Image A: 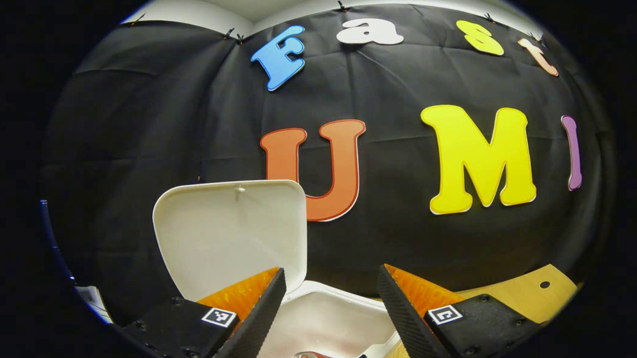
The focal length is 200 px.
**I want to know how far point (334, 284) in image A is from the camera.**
51.1 cm

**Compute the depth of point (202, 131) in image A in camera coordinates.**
63.6 cm

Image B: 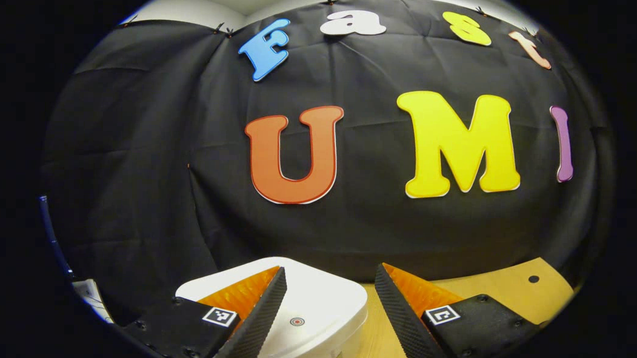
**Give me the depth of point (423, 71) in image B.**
45.0 cm

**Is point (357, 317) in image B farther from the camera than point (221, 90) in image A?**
No

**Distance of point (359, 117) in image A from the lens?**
50.2 cm

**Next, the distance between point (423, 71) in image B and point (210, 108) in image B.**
75.6 cm

